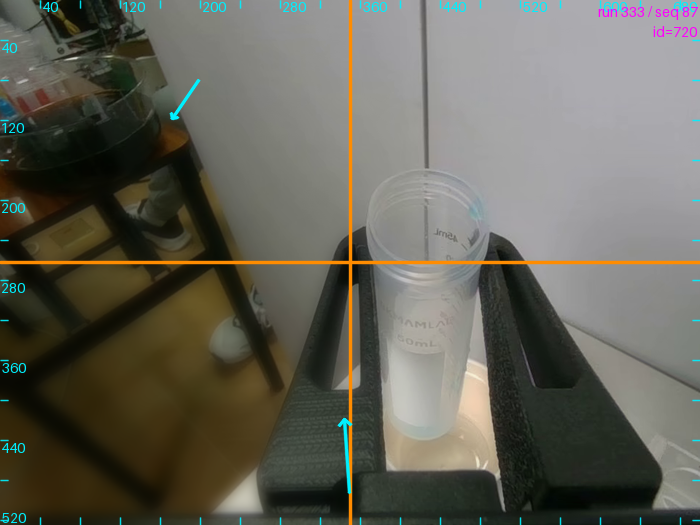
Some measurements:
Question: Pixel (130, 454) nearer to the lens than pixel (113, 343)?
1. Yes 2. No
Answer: 1

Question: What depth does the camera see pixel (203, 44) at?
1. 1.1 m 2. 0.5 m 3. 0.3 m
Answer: 2

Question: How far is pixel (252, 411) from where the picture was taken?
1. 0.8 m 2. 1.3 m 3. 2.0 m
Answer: 2

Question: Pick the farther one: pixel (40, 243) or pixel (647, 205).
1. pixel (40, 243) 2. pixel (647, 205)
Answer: 1

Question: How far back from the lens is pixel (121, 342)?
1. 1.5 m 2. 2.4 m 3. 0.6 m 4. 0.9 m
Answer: 1

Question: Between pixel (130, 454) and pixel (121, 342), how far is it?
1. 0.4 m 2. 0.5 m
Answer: 1

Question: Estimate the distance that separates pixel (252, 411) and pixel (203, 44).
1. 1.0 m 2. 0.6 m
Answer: 1

